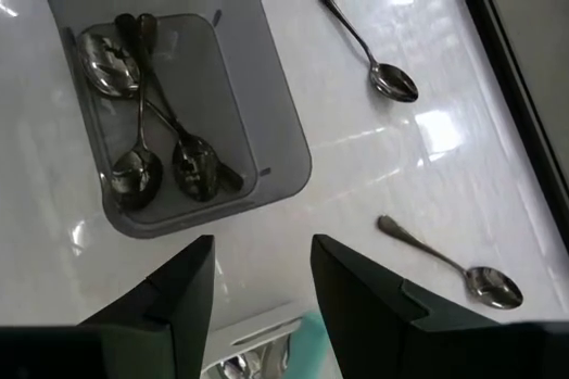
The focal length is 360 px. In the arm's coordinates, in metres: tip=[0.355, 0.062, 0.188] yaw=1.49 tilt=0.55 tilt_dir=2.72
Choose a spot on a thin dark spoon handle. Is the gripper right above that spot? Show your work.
Thin dark spoon handle: pixel (352, 30)
Going straight down, the gripper lands at: (205, 252)
Offset right in the image: about 0.150 m
Offset up in the image: about 0.227 m
Image right, in the arm's axes = (cos(yaw), sin(yaw)) = (cos(1.49), sin(1.49)) = (0.081, 0.997)
Image up, in the arm's axes = (-sin(yaw), cos(yaw)) = (-0.997, 0.081)
Move = offset right * image right + offset up * image up = 0.150 * (0.081, 0.997) + 0.227 * (-0.997, 0.081) = (-0.214, 0.168) m
Goal = tip + move = (0.355, 0.062) + (-0.214, 0.168) = (0.141, 0.230) m
Length of the move = sqrt((-0.214)^2 + 0.168^2) = 0.272 m
Lined up (within 0.02 m)? 0.272 >= 0.02, so no
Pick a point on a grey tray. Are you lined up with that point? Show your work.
Grey tray: pixel (216, 63)
Going straight down, the gripper lands at: (205, 252)
Offset right in the image: about 0.007 m
Offset up in the image: about 0.168 m
Image right, in the arm's axes = (cos(yaw), sin(yaw)) = (cos(1.49), sin(1.49)) = (0.081, 0.997)
Image up, in the arm's axes = (-sin(yaw), cos(yaw)) = (-0.997, 0.081)
Move = offset right * image right + offset up * image up = 0.007 * (0.081, 0.997) + 0.168 * (-0.997, 0.081) = (-0.167, 0.021) m
Goal = tip + move = (0.355, 0.062) + (-0.167, 0.021) = (0.188, 0.083) m
Length of the move = sqrt((-0.167)^2 + 0.021^2) = 0.168 m
Lined up (within 0.02 m)? 0.168 >= 0.02, so no
